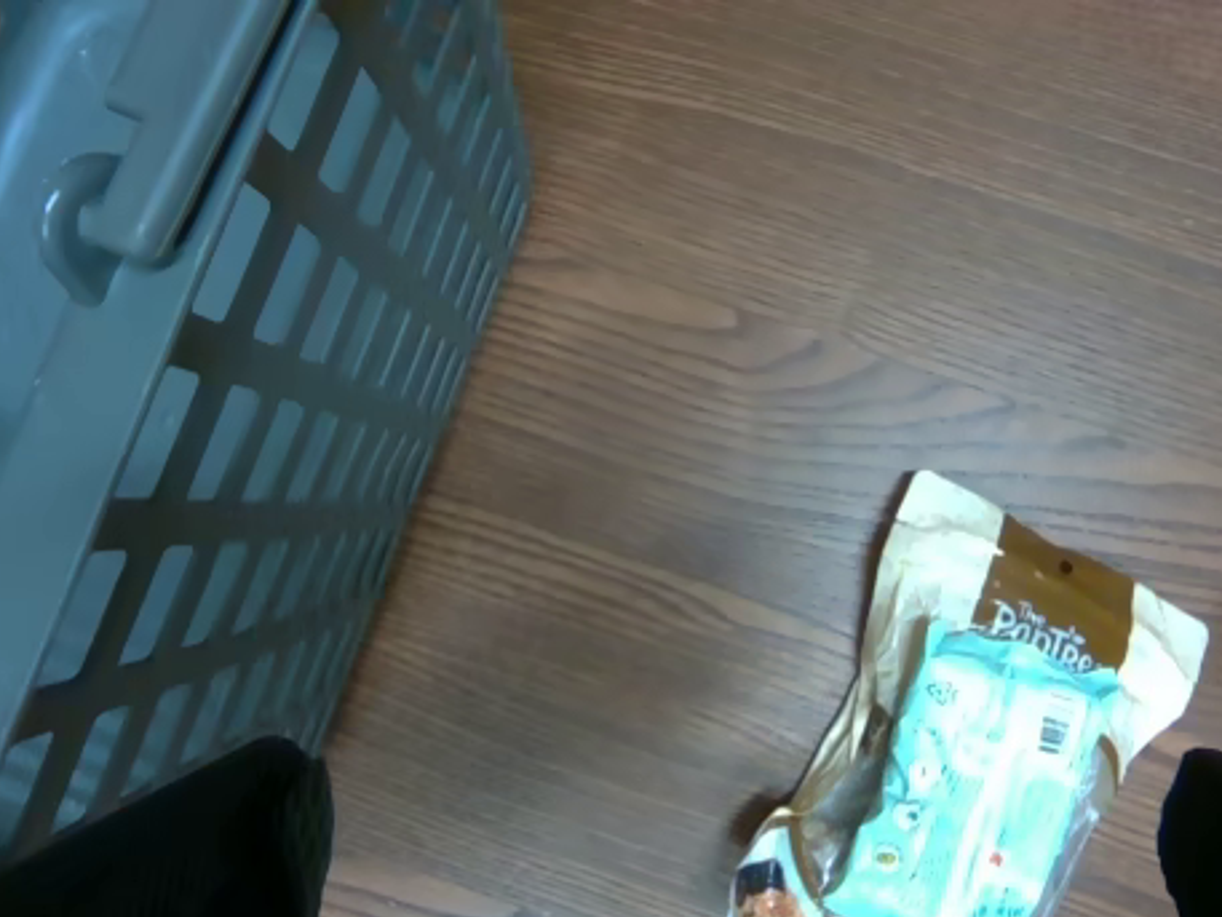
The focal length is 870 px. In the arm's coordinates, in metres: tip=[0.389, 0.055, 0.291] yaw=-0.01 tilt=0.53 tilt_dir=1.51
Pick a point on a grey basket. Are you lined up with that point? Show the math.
Grey basket: at (196, 402)
Going straight down, the gripper lands at: (707, 609)
Error right in the picture ~ -0.103 m
Error up in the picture ~ 0.054 m
Picture right, in the arm's axes = (cos(yaw), sin(yaw)) = (cos(-0.01), sin(-0.01)) = (1.000, -0.010)
Picture up, in the arm's axes = (-sin(yaw), cos(yaw)) = (0.010, 1.000)
Move = error right * picture right + error up * picture up = -0.103 * (1.000, -0.010) + 0.054 * (0.010, 1.000) = (-0.102, 0.055) m
Goal = tip + move = (0.389, 0.055) + (-0.102, 0.055) = (0.287, 0.110) m
Distance to move = sqrt((-0.102)**2 + 0.055**2) = 0.116 m
Lined up (within 0.02 m)? 0.116 >= 0.02, so no
